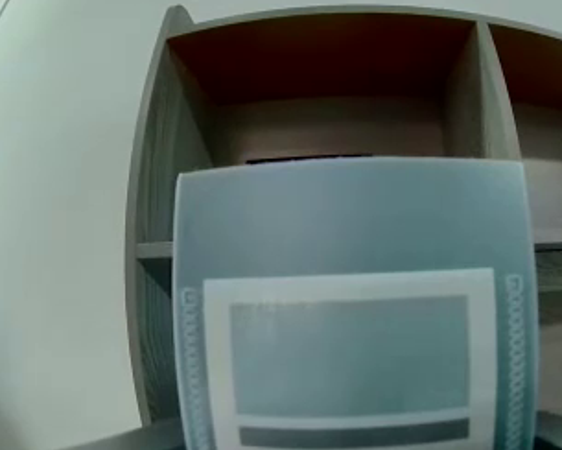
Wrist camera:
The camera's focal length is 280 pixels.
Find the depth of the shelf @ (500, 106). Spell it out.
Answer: seventeen centimetres
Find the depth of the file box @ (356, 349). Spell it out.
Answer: five centimetres
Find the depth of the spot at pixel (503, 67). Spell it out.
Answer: twenty-four centimetres
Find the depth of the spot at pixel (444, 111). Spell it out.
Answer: thirty centimetres
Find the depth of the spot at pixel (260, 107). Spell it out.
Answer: thirty-seven centimetres
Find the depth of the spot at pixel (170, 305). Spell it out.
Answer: twenty-five centimetres
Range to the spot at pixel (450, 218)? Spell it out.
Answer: five centimetres
